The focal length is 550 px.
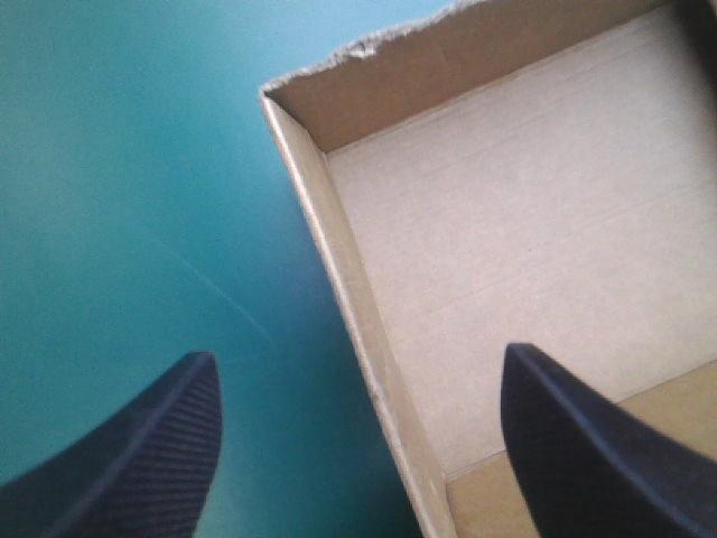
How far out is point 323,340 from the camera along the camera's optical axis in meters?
0.287

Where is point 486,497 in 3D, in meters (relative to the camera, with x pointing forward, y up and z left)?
(0.247, -0.113, -0.059)

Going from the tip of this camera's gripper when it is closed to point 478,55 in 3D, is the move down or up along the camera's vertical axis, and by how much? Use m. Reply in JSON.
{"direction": "up", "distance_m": 0.114}

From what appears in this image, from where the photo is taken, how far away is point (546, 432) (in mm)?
95

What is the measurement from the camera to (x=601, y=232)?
27.8 centimetres

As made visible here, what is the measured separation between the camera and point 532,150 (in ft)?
0.928

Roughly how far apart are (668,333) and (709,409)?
4.4cm

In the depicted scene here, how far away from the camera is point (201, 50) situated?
0.300 metres

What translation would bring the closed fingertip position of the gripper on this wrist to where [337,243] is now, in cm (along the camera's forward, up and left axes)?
(8.6, 3.1, 0.7)

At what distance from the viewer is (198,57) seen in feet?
0.984

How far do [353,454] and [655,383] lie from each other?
5.97 inches

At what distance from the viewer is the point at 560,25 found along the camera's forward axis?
252mm

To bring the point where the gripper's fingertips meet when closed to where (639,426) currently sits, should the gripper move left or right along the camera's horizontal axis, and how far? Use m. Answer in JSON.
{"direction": "right", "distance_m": 0.041}

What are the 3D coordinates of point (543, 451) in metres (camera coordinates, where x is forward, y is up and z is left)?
(0.097, -0.036, -0.033)

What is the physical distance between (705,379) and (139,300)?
280mm

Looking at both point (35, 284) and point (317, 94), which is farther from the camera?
point (35, 284)

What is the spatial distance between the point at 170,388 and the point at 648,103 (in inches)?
10.75

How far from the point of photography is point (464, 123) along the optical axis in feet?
0.940

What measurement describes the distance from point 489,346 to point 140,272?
185mm

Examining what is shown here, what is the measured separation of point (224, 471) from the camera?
286 mm

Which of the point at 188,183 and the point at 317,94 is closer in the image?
the point at 317,94

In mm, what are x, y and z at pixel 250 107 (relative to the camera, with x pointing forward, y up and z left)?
(297, 72, 55)

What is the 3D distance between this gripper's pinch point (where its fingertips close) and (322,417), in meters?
0.175

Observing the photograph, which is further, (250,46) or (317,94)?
(250,46)

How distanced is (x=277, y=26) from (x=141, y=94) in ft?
0.269
